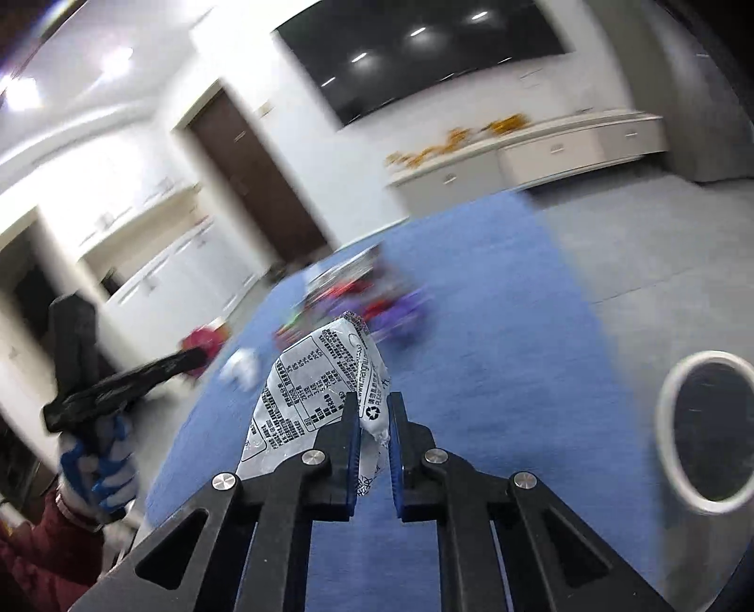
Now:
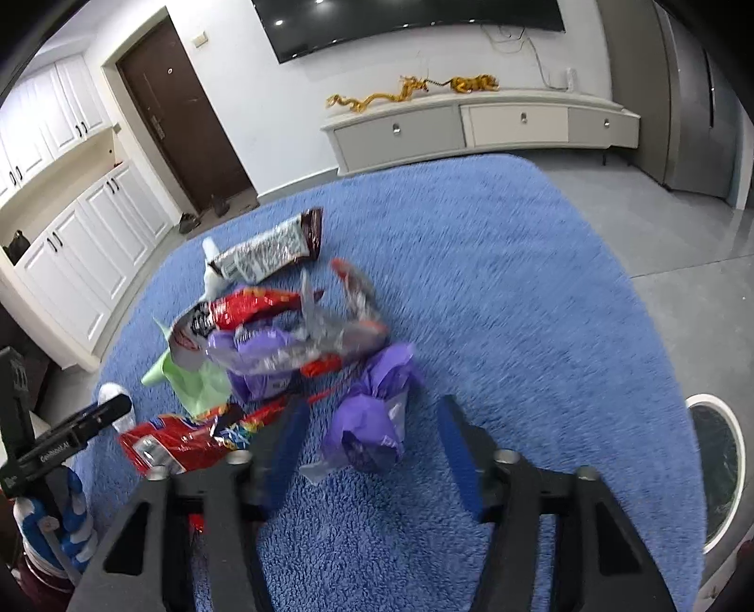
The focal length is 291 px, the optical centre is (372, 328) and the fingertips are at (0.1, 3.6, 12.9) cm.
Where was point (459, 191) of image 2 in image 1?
[467, 232]
